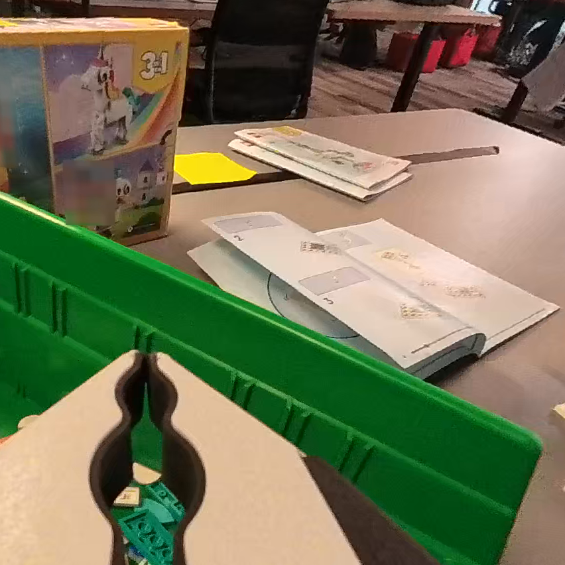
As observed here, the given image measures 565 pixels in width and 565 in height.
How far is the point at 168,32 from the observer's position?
37.5cm

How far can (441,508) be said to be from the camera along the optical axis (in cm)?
17.1

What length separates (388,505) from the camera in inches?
7.03

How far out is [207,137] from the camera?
27.23 inches
